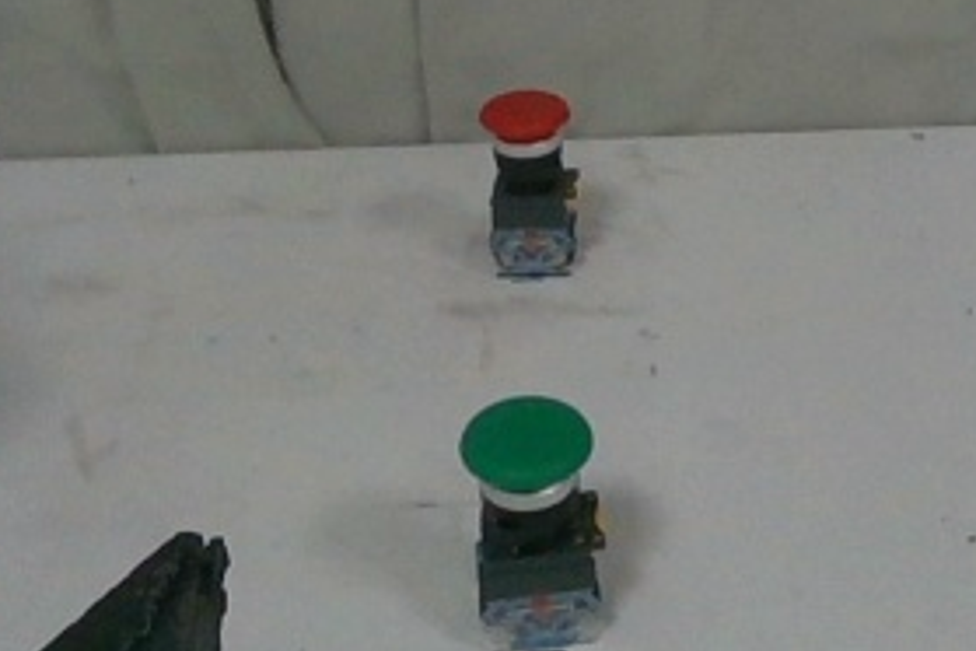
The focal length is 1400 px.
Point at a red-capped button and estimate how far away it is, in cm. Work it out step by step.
Location: (526, 120)
Edge pixels: (481, 117), (568, 117)
Span in the image = 568 - 481 = 87 px
True span ≈ 3.7 cm
Distance from the camera = focal length * true span / span in the image = 1400 * 3.7 / 87 = 59.5 cm
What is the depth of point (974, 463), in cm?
50.3
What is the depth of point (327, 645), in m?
0.43
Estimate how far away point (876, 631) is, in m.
0.43
